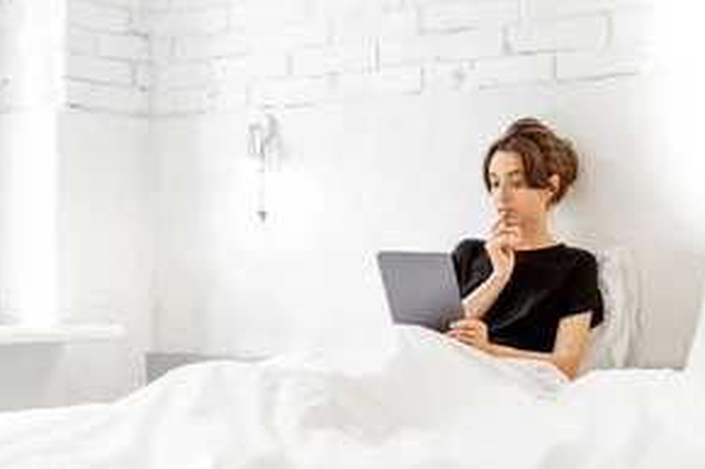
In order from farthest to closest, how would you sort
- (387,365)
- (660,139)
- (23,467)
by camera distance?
1. (660,139)
2. (387,365)
3. (23,467)

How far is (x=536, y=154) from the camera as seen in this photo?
3.51 meters

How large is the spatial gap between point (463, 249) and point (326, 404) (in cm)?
160

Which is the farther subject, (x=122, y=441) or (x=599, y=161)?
(x=599, y=161)

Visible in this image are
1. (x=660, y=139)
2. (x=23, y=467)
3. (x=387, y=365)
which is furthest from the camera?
(x=660, y=139)

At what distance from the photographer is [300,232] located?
4209 millimetres

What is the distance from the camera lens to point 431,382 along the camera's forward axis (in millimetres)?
2388

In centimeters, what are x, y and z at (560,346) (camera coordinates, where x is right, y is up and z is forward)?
(51, -27, 330)

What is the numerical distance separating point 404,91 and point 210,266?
3.03 feet

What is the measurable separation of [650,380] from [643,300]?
96 cm

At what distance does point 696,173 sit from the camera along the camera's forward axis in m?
3.44

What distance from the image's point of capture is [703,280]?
11.1 ft

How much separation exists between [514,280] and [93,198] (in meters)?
1.60

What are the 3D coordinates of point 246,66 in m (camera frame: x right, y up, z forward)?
(-0.33, 0.53, 4.37)

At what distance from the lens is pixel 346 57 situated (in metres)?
4.12

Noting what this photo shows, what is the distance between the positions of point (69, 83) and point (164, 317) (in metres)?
0.82

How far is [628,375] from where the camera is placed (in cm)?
268

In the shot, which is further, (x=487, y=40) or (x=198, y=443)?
(x=487, y=40)

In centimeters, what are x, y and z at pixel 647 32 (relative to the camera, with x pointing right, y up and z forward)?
(76, 52, 355)

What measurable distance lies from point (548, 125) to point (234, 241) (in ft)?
3.87

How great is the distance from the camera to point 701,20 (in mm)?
3461

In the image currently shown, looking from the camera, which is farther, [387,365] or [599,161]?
[599,161]

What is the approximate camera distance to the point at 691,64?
347cm
